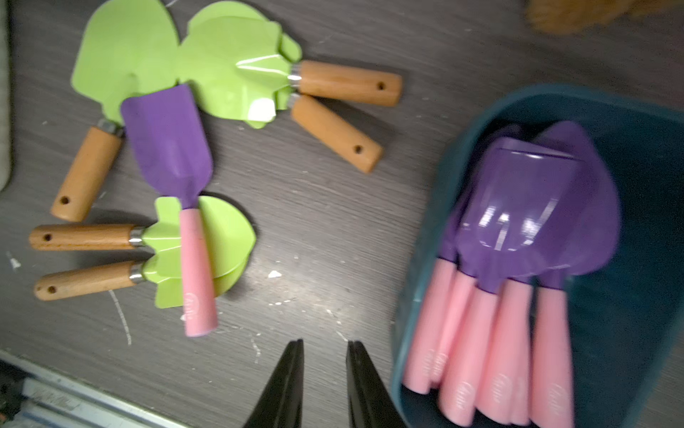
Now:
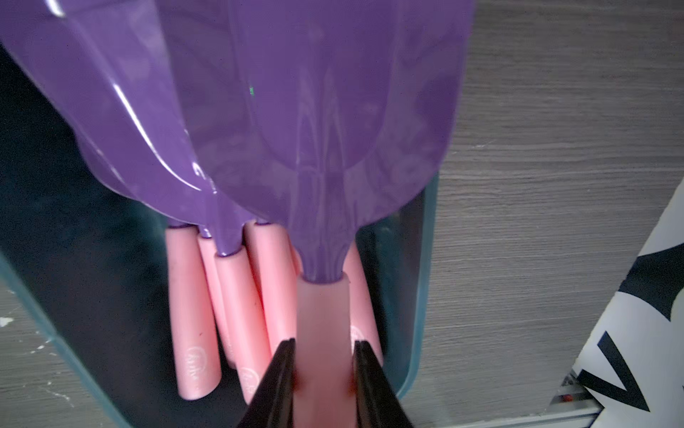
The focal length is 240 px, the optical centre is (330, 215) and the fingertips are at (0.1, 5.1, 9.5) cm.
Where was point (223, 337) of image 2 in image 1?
[436, 353]
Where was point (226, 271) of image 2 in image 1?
[481, 303]
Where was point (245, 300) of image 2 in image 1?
[484, 331]
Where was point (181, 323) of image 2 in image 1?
[427, 328]
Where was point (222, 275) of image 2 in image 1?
[475, 304]
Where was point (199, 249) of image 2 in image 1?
[452, 280]
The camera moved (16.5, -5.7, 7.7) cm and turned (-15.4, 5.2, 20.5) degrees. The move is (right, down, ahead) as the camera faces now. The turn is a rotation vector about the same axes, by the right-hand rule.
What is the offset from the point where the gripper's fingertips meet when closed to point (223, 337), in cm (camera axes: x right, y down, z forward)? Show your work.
Match in image 1: (436, 353)
Lens distortion: small
Without the rotation = (436, 353) rotated by (15.4, -5.2, -20.5) degrees = (429, 240)
Disparity in x = 429 - 223 = 206 px
Pixels from centre = 429 - 330 = 99 px
Depth = (focal length * move right - pixels from centre * move ahead) / disparity = (240 * 16.5 - 99 * 7.7) / 206 = (3960 - 762.3) / 206 = 3197.7 / 206 = 15.5 cm
Right of the camera ~ -6.9 cm
Down from the camera ~ 7.3 cm
From the fingertips = (right, down, depth) - fingertips = (-6.9, 7.3, 15.5) - (0.1, 5.1, 9.5) = (-7.0, 2.2, 6.0) cm
If I closed now, would that point be between the fingertips? no
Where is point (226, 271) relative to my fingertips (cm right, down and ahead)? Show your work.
Match in image 1: (481, 303)
Lens distortion: small
Without the rotation = (481, 303) rotated by (15.4, -5.2, -20.5) degrees = (457, 185)
Disparity in x = 457 - 226 = 231 px
Pixels from centre = 457 - 330 = 127 px
Depth = (focal length * move right - pixels from centre * move ahead) / disparity = (240 * 16.5 - 127 * 7.7) / 231 = (3960 - 977.9) / 231 = 2982.1 / 231 = 12.9 cm
Right of the camera ~ -5.6 cm
Down from the camera ~ 2.8 cm
From the fingertips = (right, down, depth) - fingertips = (-5.6, 2.8, 12.9) - (0.1, 5.1, 9.5) = (-5.7, -2.3, 3.4) cm
If I closed now, would that point be between the fingertips? no
